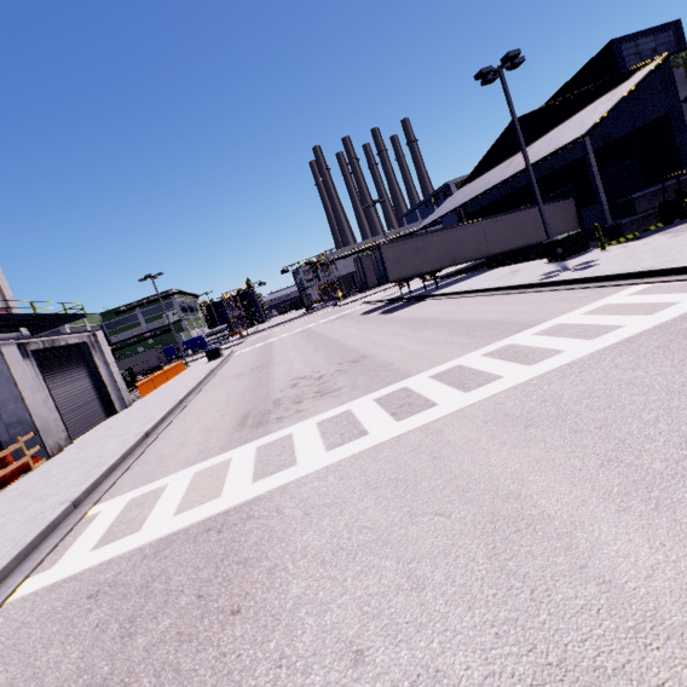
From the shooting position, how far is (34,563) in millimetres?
6566

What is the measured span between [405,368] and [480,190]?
80.9 ft

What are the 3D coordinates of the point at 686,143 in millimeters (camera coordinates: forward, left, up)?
(20570, -18187, 10655)

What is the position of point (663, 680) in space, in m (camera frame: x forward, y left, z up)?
(2.26, -1.78, -1.88)

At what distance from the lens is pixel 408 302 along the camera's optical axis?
27530mm

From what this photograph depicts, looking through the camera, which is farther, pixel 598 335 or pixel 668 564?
pixel 598 335

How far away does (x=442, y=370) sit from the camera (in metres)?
9.25

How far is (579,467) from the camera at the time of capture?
4.22m

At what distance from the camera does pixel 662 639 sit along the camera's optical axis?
245 cm

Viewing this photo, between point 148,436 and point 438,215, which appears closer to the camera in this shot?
point 148,436

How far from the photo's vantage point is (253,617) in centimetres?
377

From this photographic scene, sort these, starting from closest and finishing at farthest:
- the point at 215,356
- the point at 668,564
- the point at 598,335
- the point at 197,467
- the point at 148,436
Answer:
the point at 668,564 < the point at 598,335 < the point at 197,467 < the point at 148,436 < the point at 215,356

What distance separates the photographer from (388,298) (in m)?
34.8

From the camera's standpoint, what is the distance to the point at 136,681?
3.52 meters

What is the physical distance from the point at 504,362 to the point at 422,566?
18.4ft

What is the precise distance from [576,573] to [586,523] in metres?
0.58

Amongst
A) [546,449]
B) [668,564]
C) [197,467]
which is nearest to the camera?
[668,564]

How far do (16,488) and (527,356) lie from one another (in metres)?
15.1

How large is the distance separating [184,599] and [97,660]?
88cm

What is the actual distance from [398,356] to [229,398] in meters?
7.40

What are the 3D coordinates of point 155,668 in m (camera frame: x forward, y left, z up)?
(3.59, 1.71, -2.95)

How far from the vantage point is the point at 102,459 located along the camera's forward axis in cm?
1170

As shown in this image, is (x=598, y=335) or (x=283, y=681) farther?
(x=598, y=335)
